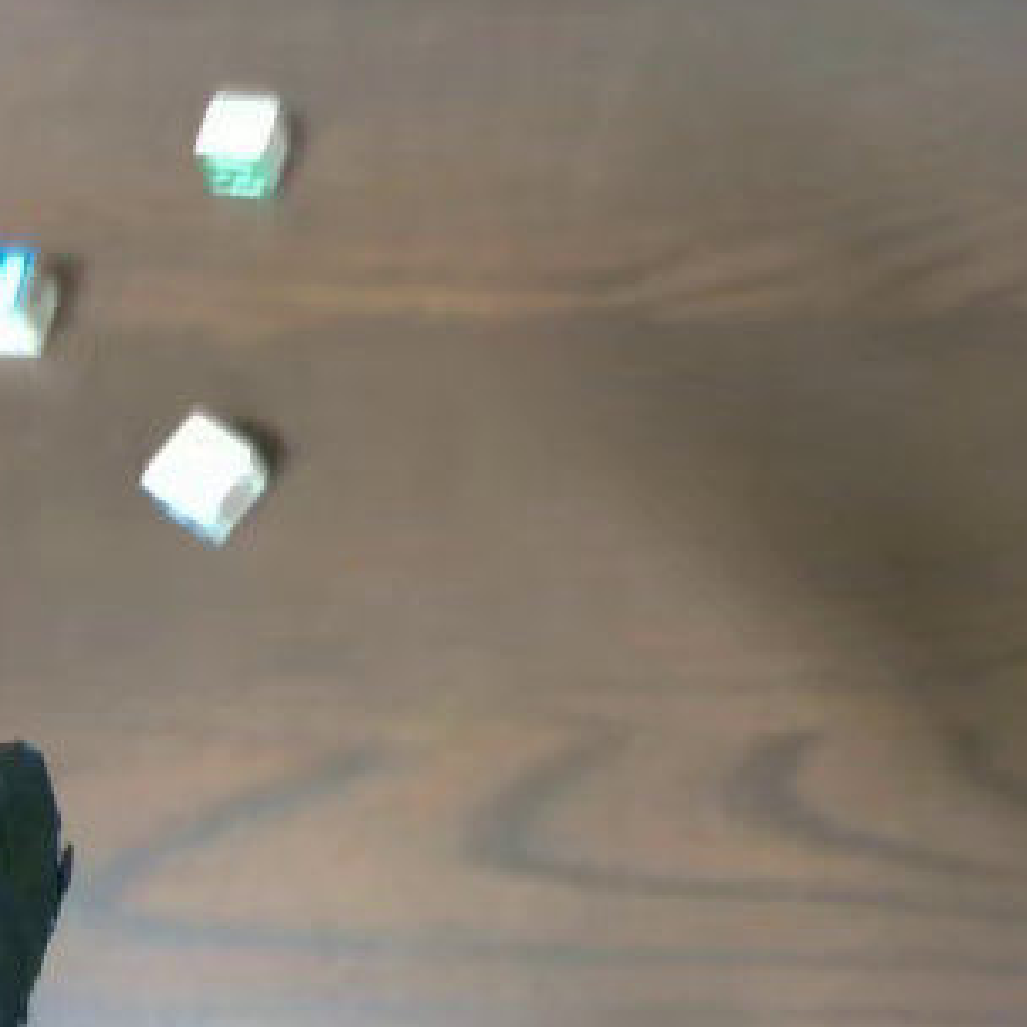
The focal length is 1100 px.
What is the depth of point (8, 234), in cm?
49.1
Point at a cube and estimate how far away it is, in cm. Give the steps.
Location: (238, 146)
Opposite edges: (239, 92), (239, 197)
Span in the image = 197 − 92 = 105 px
Physical span ≈ 4.6 cm
Depth = focal length × physical span ÷ span in the image = 1100 × 4.6 ÷ 105 = 48.2 cm
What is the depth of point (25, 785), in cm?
9.4
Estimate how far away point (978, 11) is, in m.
0.564
